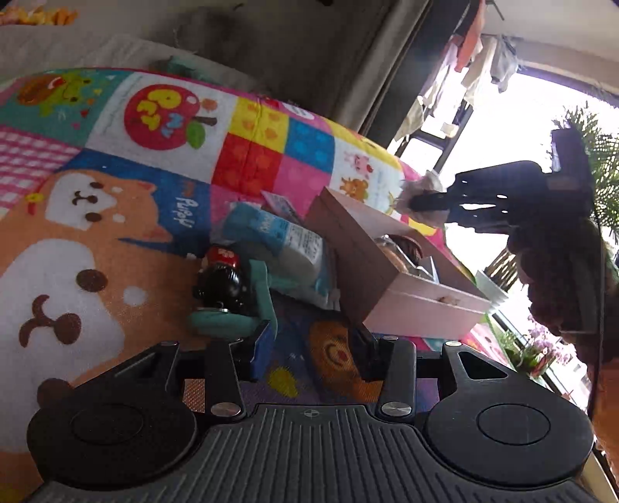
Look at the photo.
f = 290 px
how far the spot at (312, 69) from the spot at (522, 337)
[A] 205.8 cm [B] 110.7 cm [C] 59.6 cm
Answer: [A]
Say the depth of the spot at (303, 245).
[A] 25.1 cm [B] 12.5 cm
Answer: [A]
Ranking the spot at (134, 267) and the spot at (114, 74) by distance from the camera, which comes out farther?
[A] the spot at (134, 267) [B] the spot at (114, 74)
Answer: [B]
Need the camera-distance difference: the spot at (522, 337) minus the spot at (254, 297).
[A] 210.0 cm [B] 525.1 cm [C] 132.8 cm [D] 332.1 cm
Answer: [C]
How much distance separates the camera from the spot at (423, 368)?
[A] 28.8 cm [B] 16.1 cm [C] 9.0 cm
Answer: [C]
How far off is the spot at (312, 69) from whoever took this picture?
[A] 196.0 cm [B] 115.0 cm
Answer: [B]
